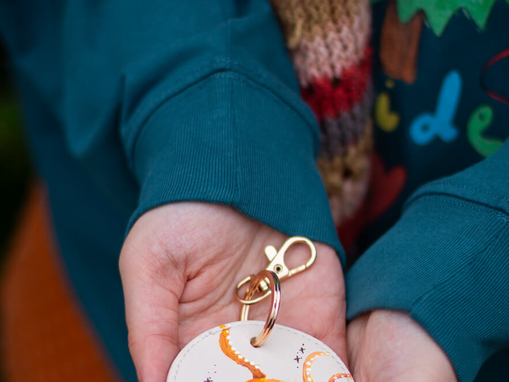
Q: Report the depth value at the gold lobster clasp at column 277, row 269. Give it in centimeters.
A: Roughly 41 cm.
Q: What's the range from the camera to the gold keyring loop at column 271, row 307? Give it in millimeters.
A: Roughly 393 mm.
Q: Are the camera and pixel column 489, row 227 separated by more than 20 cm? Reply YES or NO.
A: YES.
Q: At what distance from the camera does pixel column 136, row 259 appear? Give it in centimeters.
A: Roughly 38 cm.
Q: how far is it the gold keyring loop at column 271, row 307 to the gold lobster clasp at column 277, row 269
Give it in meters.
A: Roughly 0.02 m.
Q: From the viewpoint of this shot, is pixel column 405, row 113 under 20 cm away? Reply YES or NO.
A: NO.
